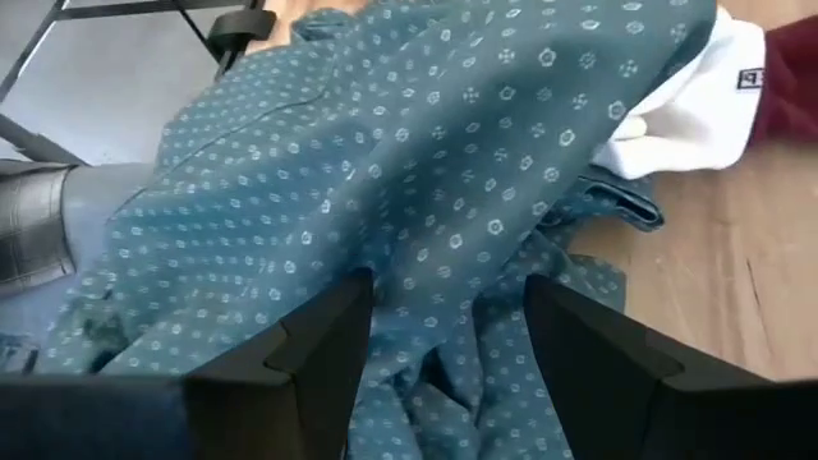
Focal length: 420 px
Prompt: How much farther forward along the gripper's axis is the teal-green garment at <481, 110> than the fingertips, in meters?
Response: 0.019 meters

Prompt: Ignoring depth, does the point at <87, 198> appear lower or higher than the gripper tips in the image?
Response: higher

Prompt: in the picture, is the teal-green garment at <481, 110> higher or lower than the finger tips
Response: higher

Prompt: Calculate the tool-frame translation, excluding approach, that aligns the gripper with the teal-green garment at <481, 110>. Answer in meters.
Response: right 0.009 meters and up 0.047 meters

